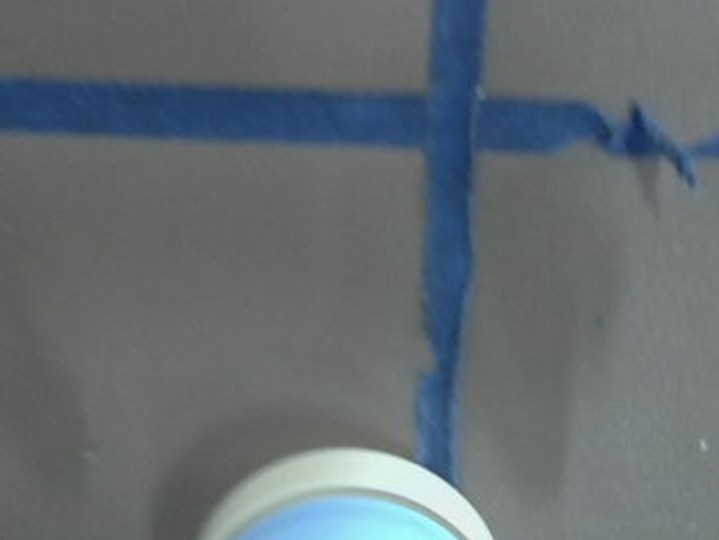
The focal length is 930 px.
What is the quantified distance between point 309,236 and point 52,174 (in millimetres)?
49

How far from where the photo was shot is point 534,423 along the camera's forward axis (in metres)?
0.18

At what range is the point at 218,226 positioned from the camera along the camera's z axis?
6.79 inches

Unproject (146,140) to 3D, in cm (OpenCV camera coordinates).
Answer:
(-3.9, -2.4, 16.9)

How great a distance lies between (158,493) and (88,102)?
0.08m

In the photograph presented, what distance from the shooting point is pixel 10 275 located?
0.17 m

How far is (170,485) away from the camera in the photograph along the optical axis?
18.4cm

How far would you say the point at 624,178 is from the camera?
171 millimetres

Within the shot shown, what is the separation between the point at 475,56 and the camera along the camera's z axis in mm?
165

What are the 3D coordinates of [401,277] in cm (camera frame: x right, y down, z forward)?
(0.8, 0.1, 17.5)

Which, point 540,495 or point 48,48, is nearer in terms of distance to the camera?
point 48,48

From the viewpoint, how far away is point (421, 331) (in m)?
0.18

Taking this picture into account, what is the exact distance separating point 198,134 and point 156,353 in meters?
0.04

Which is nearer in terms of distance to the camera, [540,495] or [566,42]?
[566,42]

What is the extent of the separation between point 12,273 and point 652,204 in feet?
0.39

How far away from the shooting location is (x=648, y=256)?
0.17 meters

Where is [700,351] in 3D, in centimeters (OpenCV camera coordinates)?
(6.5, 1.5, 17.8)

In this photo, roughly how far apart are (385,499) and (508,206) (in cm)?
5.7

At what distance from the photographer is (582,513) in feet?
0.61

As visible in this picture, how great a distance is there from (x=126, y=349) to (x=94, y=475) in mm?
26
